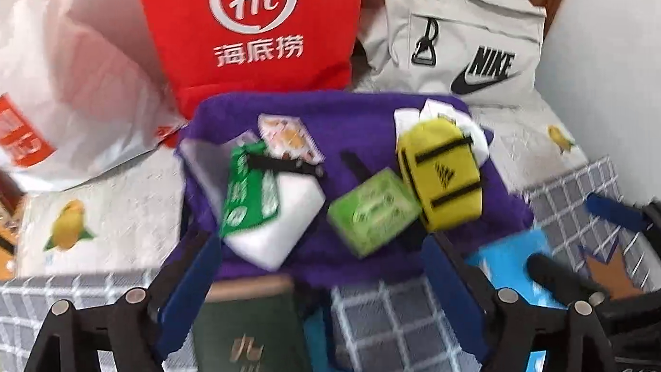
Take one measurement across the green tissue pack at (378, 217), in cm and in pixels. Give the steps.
Actual size ≈ 5.8 cm
Edge pixels: (356, 187), (393, 238)
Size in the image = √((393 − 356)² + (238 − 187)²) = 63 px
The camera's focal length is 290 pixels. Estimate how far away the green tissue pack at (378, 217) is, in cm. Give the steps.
Depth = focal length × actual size / size in the image = 290 × 5.8 / 63 = 26.7 cm
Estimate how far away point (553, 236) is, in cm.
27.2
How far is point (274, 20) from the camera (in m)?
0.275
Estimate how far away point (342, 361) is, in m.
0.202
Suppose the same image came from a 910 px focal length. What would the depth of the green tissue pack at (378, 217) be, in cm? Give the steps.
Depth = focal length × actual size / size in the image = 910 × 5.8 / 63 = 83.8 cm
